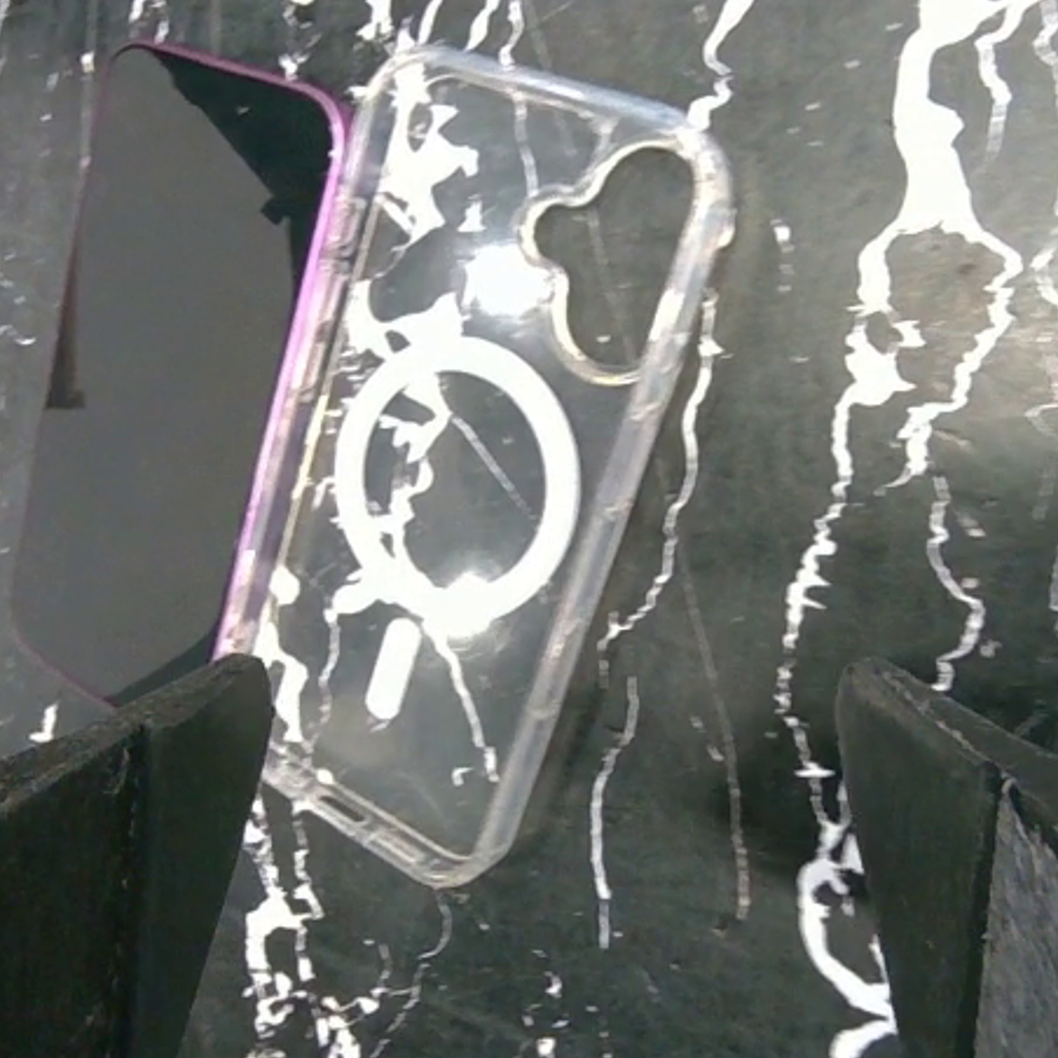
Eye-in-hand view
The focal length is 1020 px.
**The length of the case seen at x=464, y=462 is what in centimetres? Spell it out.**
sixteen centimetres

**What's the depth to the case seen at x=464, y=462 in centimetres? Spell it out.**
twenty centimetres

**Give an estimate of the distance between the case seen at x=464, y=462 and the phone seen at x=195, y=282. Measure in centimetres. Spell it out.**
eight centimetres

